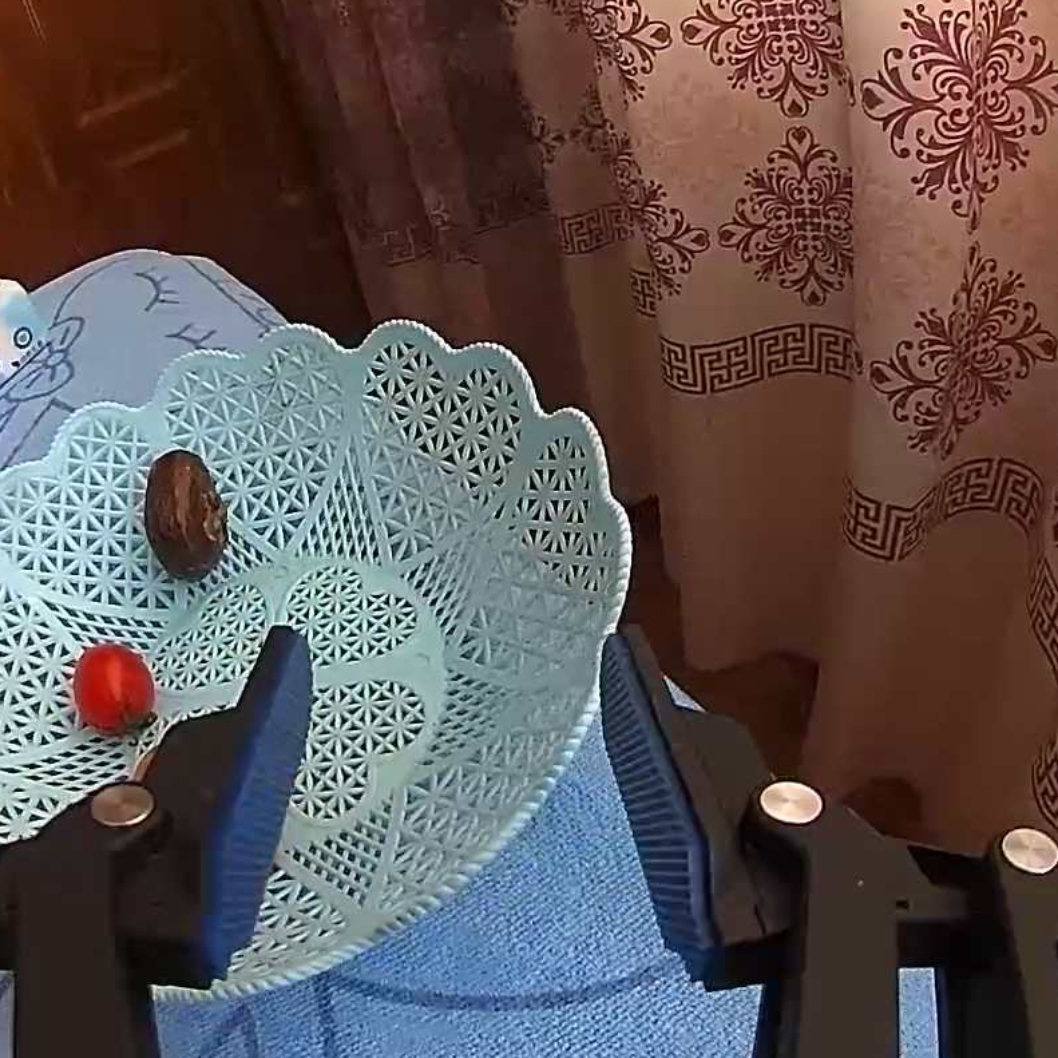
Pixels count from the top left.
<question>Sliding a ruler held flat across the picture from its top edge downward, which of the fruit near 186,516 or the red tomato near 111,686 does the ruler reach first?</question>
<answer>the fruit</answer>
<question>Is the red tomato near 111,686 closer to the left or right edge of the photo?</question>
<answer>left</answer>
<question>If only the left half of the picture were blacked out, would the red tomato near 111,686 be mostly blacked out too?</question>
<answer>yes</answer>
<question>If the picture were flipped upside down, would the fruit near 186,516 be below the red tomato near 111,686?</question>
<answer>yes</answer>
